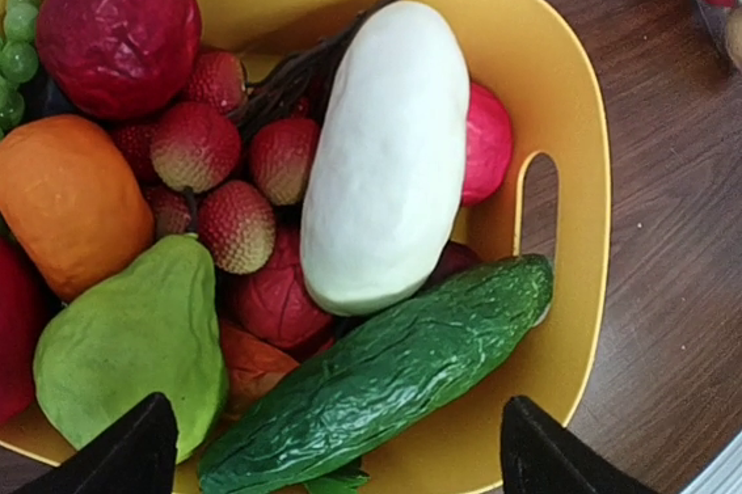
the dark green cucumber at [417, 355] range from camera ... 13.7 cm
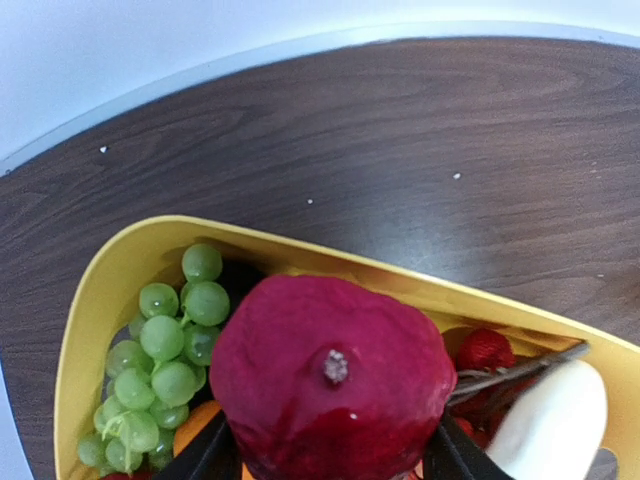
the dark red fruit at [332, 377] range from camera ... 6.2 cm
